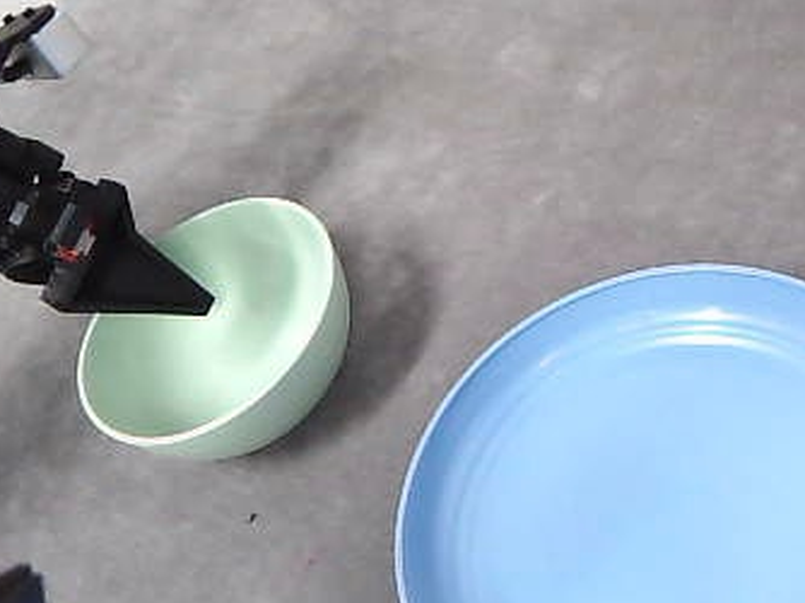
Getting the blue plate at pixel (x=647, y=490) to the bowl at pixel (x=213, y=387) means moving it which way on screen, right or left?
left

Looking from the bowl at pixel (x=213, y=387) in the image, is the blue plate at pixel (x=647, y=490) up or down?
down

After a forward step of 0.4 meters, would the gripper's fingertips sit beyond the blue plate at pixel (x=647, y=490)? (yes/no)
yes

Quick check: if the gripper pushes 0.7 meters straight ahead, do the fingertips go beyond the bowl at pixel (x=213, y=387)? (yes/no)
yes

